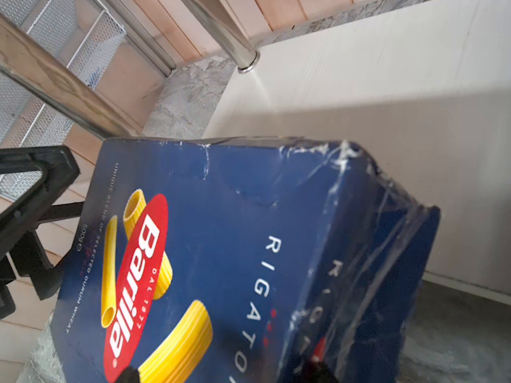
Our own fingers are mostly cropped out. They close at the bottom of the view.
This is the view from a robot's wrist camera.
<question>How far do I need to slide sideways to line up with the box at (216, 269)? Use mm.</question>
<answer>right 1 mm</answer>
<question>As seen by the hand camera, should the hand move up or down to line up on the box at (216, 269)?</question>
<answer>up</answer>
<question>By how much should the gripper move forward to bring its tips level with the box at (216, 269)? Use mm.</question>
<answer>21 mm</answer>
